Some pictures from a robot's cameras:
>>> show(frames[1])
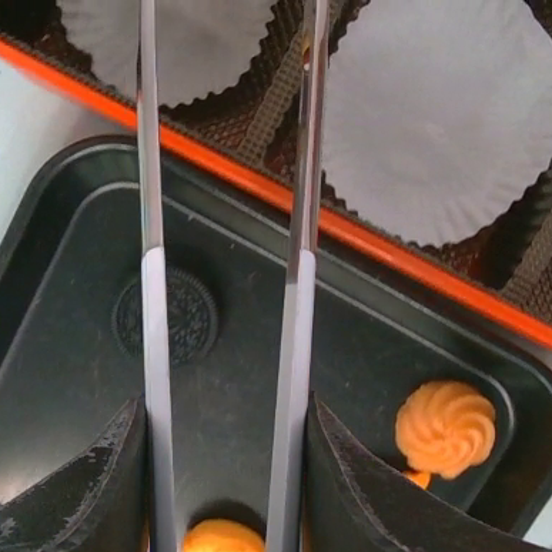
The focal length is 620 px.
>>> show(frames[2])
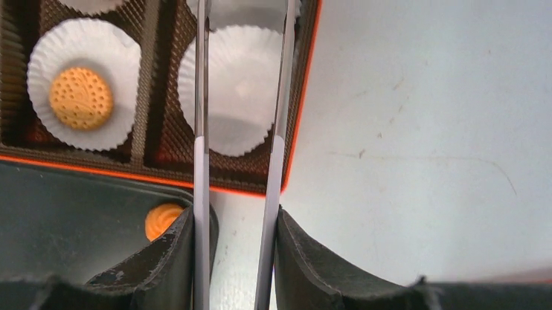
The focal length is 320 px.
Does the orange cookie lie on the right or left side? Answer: left
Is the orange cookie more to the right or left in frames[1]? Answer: right
